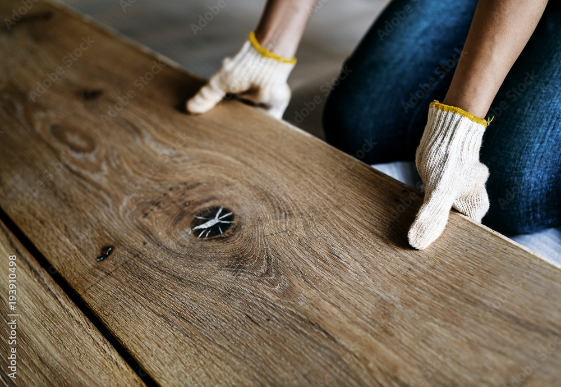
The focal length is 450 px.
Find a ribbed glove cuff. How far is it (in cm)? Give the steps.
Position in the image: (260, 64)
Edges: (226, 58), (289, 73)
Size in the image = √((289 - 226)² + (73 - 58)²) = 65 px
Physical size ≈ 9.5 cm
Distance = focal length × physical size / size in the image = 450 × 9.5 / 65 = 65.8 cm
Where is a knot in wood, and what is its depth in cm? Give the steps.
Position in the image: (212, 222)
Edges: (191, 229), (233, 214)
Size in the image = √((233 - 191)² + (229 - 214)²) = 45 px
Physical size ≈ 5.2 cm
Distance = focal length × physical size / size in the image = 450 × 5.2 / 45 = 52.0 cm
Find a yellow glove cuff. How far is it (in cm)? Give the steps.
Position in the image: (459, 112)
Edges: (431, 102), (488, 123)
Size in the image = √((488 - 431)² + (123 - 102)²) = 61 px
Physical size ≈ 6.8 cm
Distance = focal length × physical size / size in the image = 450 × 6.8 / 61 = 50.2 cm
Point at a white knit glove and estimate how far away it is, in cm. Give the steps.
Position in the image: (449, 172)
Edges: (427, 246), (459, 109)
Size in the image = √((459 - 427)² + (246 - 109)²) = 141 px
Physical size ≈ 15.6 cm
Distance = focal length × physical size / size in the image = 450 × 15.6 / 141 = 49.8 cm
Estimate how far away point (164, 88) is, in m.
0.699
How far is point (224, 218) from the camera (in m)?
0.524
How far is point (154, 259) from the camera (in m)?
0.494
